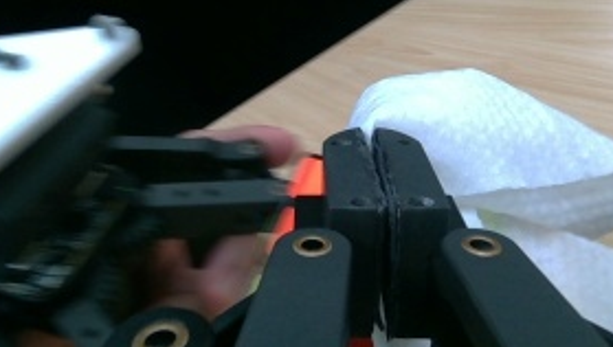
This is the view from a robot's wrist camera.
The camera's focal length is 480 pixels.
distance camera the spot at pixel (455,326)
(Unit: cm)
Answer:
6.9 cm.
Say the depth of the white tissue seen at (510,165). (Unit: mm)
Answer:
126 mm.
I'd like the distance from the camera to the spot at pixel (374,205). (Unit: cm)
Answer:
7.8 cm.
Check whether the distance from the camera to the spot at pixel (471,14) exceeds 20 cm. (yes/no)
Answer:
Yes.
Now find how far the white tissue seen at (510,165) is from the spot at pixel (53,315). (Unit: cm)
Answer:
13.3 cm.
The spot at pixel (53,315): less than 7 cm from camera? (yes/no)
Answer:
No.
